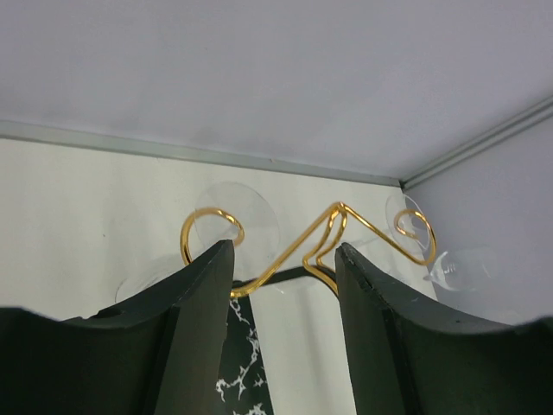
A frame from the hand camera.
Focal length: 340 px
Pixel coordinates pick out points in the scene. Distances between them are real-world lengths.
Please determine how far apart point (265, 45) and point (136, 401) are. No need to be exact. The distance of point (265, 45) from point (136, 401) is about 415 mm.
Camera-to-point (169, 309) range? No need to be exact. From where the picture was taken, point (169, 309) is about 77 mm away.
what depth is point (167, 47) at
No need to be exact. In camera coordinates, point (167, 47) has a depth of 381 mm.
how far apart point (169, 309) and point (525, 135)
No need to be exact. As the crow flies, point (169, 309) to point (525, 135) is 841 mm.
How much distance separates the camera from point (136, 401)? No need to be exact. The scene depth at point (136, 401) is 62 mm.
